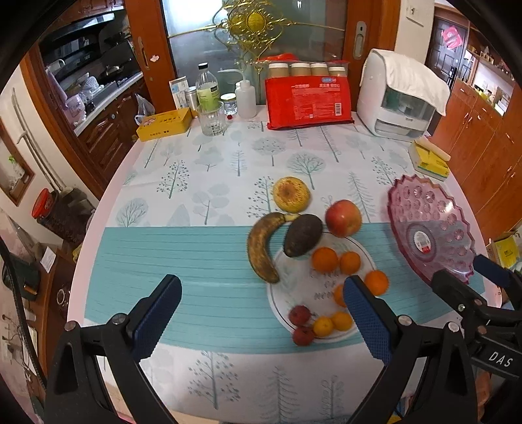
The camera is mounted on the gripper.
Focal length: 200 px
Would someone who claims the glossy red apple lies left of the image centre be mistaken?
yes
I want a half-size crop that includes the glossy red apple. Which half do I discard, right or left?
left
